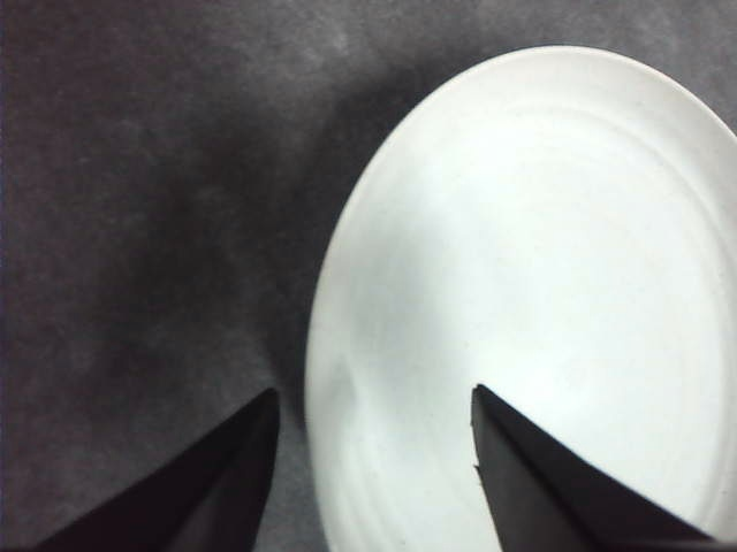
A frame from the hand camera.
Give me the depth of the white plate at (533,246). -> Approx. 193 mm
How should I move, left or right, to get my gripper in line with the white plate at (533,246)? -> Right
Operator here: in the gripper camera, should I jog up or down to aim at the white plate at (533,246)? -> Up
